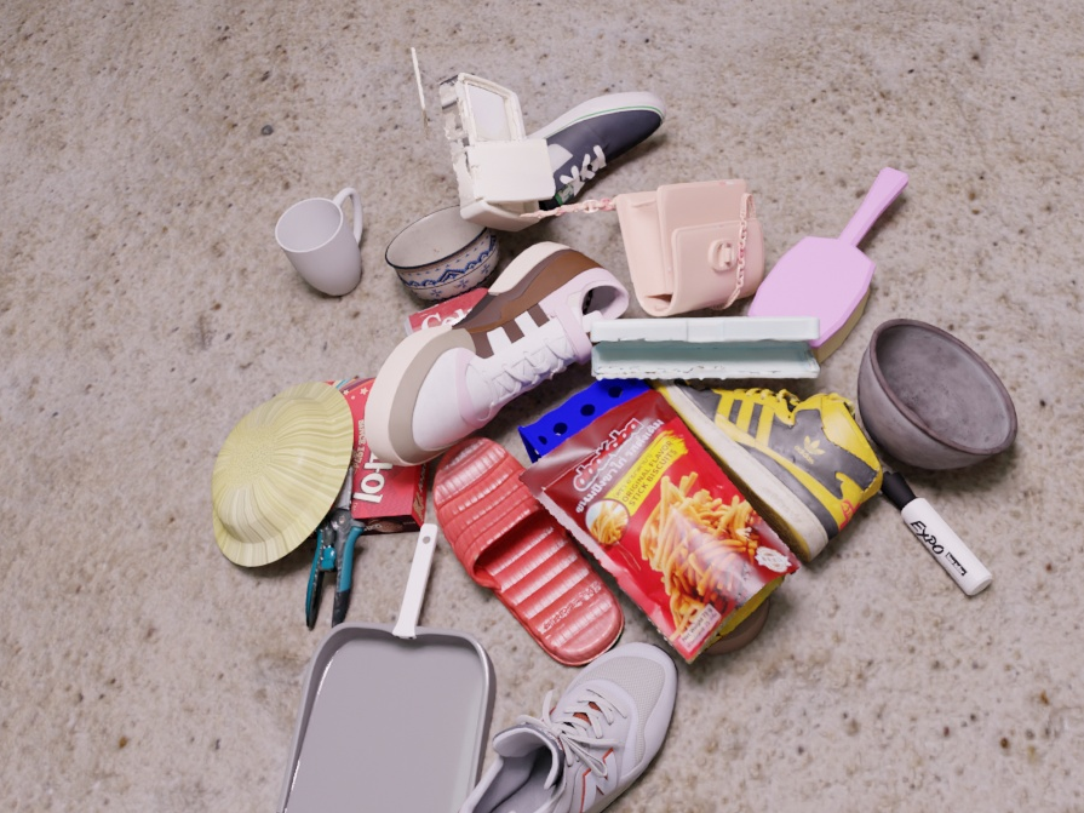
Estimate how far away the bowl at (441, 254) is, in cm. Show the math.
Edges: (409, 292), (491, 230)
Real size parallel to the image plane ≈ 10.5 cm
Size in the image = sqrt((491 - 409)^2 + (292 - 230)^2) = 103 px
Focal length ≈ 1110 px
Depth = focal length * real size / size in the image = 1110 * 10.5 / 103 = 113.2 cm
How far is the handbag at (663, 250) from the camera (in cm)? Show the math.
Edges: (542, 217), (736, 179)
Real size parallel to the image plane ≈ 19.1 cm
Size in the image = sqrt((736 - 542)^2 + (217 - 179)^2) = 198 px
Depth = focal length * real size / size in the image = 1110 * 19.1 / 198 = 107.1 cm
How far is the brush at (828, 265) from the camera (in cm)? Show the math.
Edges: (896, 169), (798, 315)
Real size parallel to the image plane ≈ 17.0 cm
Size in the image = sqrt((896 - 798)^2 + (315 - 169)^2) = 176 px
Depth = focal length * real size / size in the image = 1110 * 17.0 / 176 = 107.2 cm
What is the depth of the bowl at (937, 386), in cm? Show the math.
Edges: (857, 400), (1012, 401)
Real size parallel to the image plane ≈ 13.2 cm
Size in the image = sqrt((1012 - 857)^2 + (401 - 400)^2) = 155 px
Depth = focal length * real size / size in the image = 1110 * 13.2 / 155 = 94.5 cm
